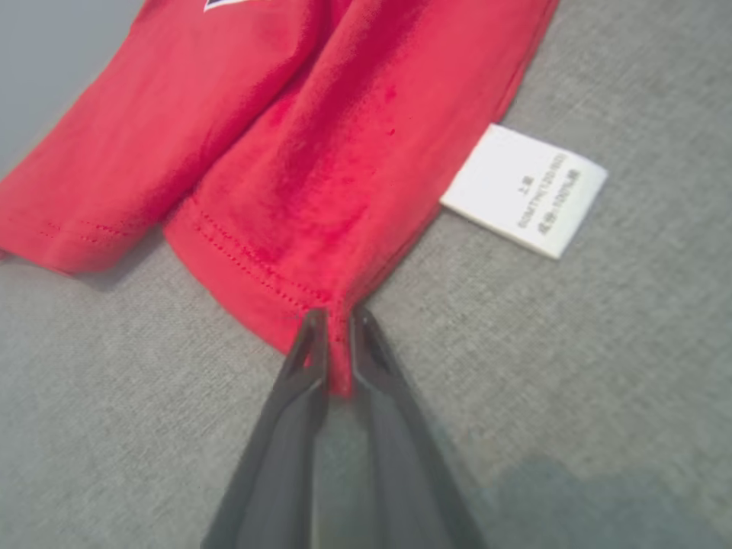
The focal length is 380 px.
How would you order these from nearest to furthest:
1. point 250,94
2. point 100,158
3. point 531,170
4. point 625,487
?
point 625,487
point 531,170
point 250,94
point 100,158

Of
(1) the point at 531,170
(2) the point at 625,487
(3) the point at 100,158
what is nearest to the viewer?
(2) the point at 625,487

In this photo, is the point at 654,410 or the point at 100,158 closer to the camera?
the point at 654,410

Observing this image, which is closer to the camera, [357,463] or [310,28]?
[357,463]

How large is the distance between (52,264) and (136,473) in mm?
79

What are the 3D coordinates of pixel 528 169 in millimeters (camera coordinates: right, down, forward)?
(41, -26, 96)

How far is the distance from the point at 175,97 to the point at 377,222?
0.358 feet

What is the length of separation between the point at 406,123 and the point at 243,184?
0.051 metres

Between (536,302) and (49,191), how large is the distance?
0.192 m

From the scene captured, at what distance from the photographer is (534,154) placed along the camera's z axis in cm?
9.6

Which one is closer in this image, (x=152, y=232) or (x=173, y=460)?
(x=173, y=460)

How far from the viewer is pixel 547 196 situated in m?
0.093

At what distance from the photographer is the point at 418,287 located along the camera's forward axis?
0.095 m

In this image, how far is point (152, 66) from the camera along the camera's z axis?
17.6 cm

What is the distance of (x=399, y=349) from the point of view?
0.301ft

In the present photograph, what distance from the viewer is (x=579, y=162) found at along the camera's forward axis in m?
0.093

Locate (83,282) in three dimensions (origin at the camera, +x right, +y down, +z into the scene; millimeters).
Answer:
(-110, 3, 139)

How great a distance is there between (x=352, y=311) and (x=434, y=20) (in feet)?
0.303

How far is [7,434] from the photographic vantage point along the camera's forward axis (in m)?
0.124

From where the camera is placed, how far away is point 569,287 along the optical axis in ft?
0.284

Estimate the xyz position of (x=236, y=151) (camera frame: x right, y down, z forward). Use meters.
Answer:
(-0.041, -0.039, 0.118)

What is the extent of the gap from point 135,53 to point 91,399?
18.8 centimetres

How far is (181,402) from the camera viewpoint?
0.104m
